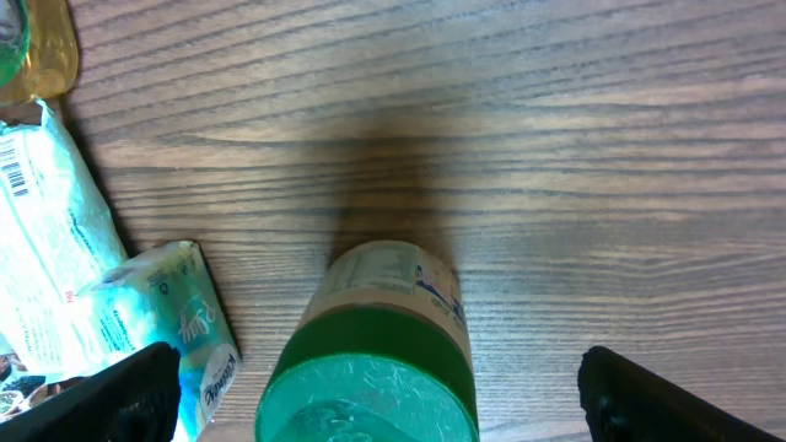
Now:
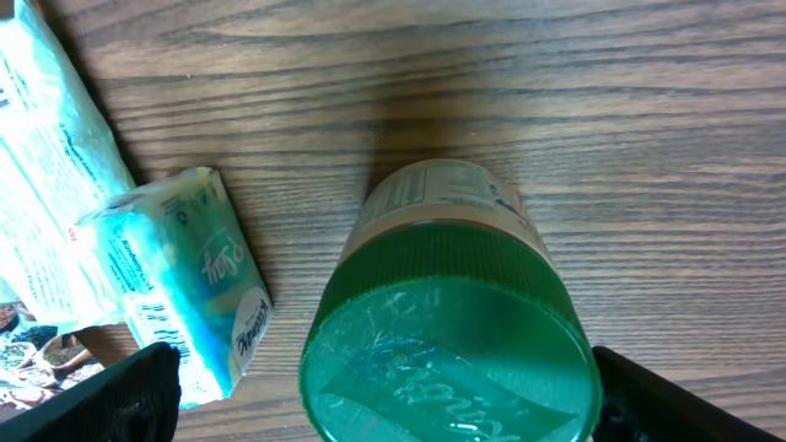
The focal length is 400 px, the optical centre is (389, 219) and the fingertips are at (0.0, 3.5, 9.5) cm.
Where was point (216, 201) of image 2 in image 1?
[194, 270]
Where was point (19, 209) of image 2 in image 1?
[24, 275]
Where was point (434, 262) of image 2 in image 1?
[354, 340]
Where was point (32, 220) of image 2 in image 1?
[35, 284]
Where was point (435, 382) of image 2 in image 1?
[357, 431]
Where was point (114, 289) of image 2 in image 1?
[102, 348]
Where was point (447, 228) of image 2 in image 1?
[366, 311]
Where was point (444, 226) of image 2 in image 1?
[364, 309]
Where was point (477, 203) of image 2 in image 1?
[398, 286]
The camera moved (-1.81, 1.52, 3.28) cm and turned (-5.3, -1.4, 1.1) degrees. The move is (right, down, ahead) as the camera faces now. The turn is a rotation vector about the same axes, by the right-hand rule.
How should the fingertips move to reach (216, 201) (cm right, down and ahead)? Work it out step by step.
Match in image 1: (194, 270)
Lens distortion: small
With the camera's turn undone = (194, 270) rotated by (5.3, 1.4, -1.1) degrees = (208, 236)
Parallax in y = 236 - 201 = 35 px
Pixels from centre = 236 - 219 = 17 px
Depth = (focal length * move down - pixels from centre * move ahead) / parallax = (400 * 1.52 - 17 * 3.28) / 35 = (608 - 55.76) / 35 = 552.24 / 35 = 15.8 cm
Right of the camera = (x - centre x) * depth / focal length = (216 - 389) * 15.8 / 400 = -6.8 cm
Down from the camera = (y - centre y) * depth / focal length = (201 - 219) * 15.8 / 400 = -0.7 cm
Offset = (right, down, depth) - fingertips = (-6.8, -0.7, 15.8) - (0.0, 3.5, 9.5) = (-6.8, -4.2, 6.3) cm
Between the fingers? no
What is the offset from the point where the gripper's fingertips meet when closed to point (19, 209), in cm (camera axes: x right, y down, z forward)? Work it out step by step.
Match in image 1: (24, 275)
Lens distortion: small
With the camera's turn undone = (24, 275) rotated by (5.3, 1.4, -1.1) degrees = (46, 244)
Parallax in y = 244 - 209 = 35 px
Pixels from centre = 244 - 219 = 25 px
Depth = (focal length * move down - pixels from centre * move ahead) / parallax = (400 * 1.52 - 25 * 3.28) / 35 = (608 - 82) / 35 = 526 / 35 = 15.0 cm
Right of the camera ~ -14.1 cm
Down from the camera ~ -0.4 cm
Offset = (right, down, depth) - fingertips = (-14.1, -0.4, 15.0) - (0.0, 3.5, 9.5) = (-14.1, -3.9, 5.5) cm
Between the fingers? no
